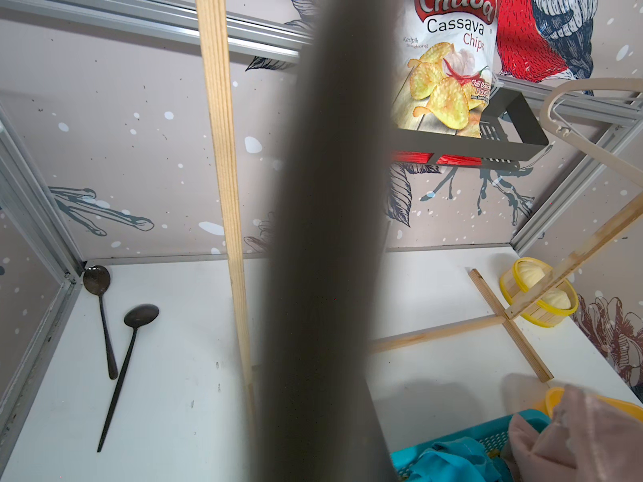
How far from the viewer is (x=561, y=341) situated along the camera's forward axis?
0.631 meters

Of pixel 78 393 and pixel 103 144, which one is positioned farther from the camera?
pixel 103 144

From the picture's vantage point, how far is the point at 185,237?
61.0 cm

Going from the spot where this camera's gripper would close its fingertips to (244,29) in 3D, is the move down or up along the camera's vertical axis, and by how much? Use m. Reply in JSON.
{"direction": "up", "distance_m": 0.301}

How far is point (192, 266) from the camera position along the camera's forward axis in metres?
0.592

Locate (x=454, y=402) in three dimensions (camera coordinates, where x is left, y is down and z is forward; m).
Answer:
(-0.249, 0.282, 0.495)

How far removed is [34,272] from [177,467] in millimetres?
401

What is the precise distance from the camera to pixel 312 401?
0.750 ft

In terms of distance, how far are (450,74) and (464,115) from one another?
5.6 cm

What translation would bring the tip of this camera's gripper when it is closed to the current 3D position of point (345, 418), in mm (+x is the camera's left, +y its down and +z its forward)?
(-12, 74, 106)

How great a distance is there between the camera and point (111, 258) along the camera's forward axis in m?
0.596

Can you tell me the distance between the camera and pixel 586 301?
0.712 meters

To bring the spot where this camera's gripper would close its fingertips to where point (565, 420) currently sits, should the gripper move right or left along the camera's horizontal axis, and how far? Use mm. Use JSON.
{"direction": "right", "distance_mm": 228}

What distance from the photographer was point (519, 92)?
18.17 inches

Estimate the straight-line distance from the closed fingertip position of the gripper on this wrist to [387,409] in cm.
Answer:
45.0

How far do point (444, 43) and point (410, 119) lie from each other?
0.104 metres

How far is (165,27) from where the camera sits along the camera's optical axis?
0.336m

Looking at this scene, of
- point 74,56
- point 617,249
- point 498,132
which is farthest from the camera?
point 617,249

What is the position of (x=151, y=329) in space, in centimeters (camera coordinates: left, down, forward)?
(29.3, 14.4, 49.4)

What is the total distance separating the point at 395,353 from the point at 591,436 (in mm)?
330

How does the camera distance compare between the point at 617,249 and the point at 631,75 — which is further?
the point at 617,249

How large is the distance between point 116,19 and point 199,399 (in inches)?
19.07

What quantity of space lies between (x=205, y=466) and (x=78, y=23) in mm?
559

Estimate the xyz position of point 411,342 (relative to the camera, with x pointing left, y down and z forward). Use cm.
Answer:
(-18.9, 19.7, 55.6)

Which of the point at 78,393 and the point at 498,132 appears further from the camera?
the point at 498,132

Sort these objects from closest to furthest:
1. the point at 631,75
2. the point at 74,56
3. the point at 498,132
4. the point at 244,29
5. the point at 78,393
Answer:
1. the point at 244,29
2. the point at 74,56
3. the point at 78,393
4. the point at 498,132
5. the point at 631,75

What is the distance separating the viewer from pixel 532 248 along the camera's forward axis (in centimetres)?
85.6
